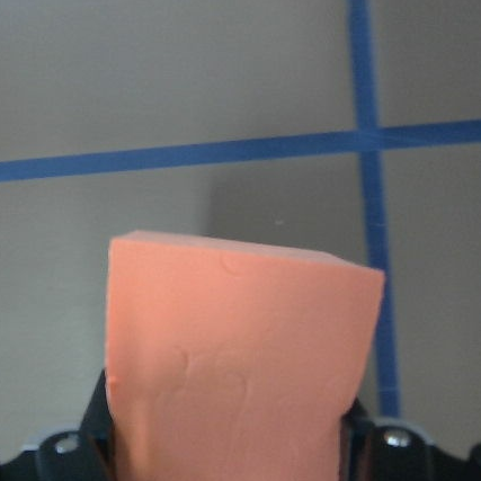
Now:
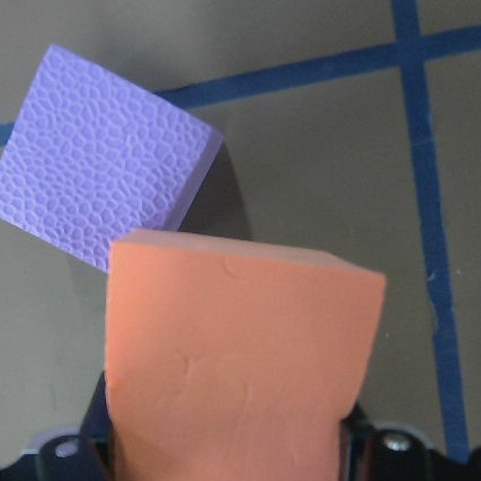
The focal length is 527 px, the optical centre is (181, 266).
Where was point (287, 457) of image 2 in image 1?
moved
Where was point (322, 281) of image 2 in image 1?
moved
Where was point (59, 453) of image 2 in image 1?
on the gripper
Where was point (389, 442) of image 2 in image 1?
on the gripper
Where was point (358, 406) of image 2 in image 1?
on the gripper
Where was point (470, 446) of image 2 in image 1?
out of view
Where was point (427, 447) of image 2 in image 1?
on the gripper
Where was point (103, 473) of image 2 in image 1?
on the gripper
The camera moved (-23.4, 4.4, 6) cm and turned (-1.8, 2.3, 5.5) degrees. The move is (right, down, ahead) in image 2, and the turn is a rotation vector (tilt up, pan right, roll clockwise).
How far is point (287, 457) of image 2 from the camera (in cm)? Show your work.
Match in image 1: it moved, so can't triangulate
Depth ~ 12.7 cm
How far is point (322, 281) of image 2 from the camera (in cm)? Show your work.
Match in image 1: it moved, so can't triangulate
Depth ~ 12.1 cm
